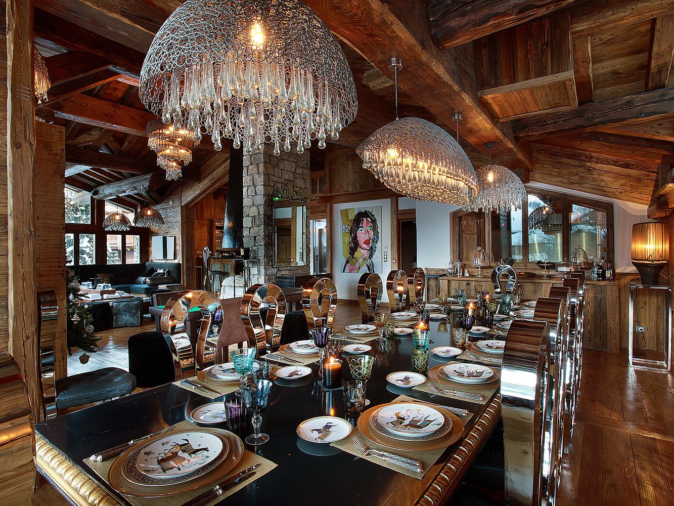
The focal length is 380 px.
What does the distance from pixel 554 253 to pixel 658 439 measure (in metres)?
3.47

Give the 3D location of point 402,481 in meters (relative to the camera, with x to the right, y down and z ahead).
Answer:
(0.15, 0.53, 0.87)

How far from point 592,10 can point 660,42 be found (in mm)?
663

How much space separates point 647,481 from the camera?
2041mm

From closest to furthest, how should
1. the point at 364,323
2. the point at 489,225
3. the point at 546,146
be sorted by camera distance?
1. the point at 364,323
2. the point at 546,146
3. the point at 489,225

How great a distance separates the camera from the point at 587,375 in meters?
3.75

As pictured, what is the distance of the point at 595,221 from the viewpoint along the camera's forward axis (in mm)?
5174

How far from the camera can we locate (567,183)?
17.1 ft

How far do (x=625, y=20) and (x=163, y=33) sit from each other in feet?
8.61

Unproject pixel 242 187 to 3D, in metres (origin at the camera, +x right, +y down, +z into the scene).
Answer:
(-1.62, -1.12, 6.64)

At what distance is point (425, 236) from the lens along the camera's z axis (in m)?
7.07

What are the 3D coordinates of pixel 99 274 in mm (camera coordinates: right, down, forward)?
(-5540, 504, 9170)

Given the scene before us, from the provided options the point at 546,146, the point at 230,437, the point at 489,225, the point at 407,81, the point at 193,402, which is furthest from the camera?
the point at 489,225

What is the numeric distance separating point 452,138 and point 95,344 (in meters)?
3.63

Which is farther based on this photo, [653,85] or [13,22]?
[653,85]

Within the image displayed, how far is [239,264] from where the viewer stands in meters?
6.19

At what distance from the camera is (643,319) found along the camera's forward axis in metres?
4.61

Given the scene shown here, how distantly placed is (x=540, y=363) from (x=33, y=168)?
233 cm

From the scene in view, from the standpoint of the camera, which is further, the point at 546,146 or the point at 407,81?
the point at 546,146

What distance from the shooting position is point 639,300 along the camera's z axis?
15.2ft

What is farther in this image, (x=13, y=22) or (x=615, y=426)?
(x=615, y=426)

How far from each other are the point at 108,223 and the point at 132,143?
7.11 ft

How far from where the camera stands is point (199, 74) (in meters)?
1.59
